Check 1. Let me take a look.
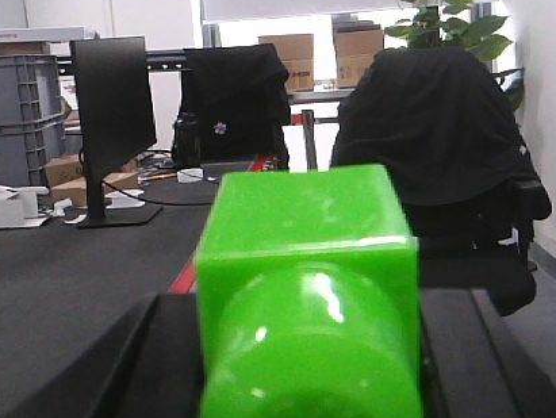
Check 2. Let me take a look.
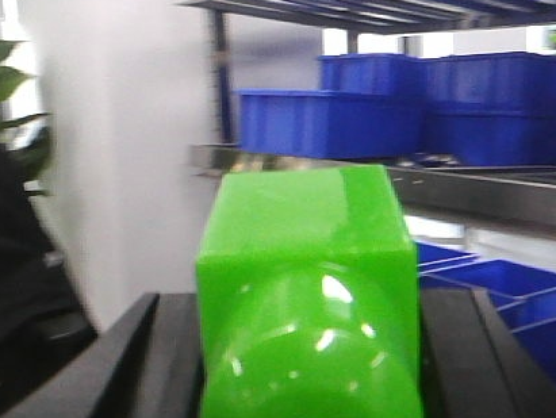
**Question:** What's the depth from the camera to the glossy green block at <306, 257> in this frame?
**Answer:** 0.3 ft

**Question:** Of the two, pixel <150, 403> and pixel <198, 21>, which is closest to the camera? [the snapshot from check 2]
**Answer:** Pixel <150, 403>

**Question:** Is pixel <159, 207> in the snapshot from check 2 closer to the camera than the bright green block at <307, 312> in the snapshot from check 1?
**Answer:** No

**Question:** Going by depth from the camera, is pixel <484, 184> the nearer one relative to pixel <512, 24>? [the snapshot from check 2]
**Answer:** Yes

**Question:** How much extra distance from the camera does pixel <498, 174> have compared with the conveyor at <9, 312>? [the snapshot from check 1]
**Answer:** 3.2 ft

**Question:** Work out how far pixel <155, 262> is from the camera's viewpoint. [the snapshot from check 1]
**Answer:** 4.3 ft

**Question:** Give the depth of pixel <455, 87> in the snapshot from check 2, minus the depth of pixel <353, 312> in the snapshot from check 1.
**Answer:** 6.0 ft

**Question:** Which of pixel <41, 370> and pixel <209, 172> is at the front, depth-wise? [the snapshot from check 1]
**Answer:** Pixel <41, 370>

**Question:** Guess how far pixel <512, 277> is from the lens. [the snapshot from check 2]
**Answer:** 6.6 ft

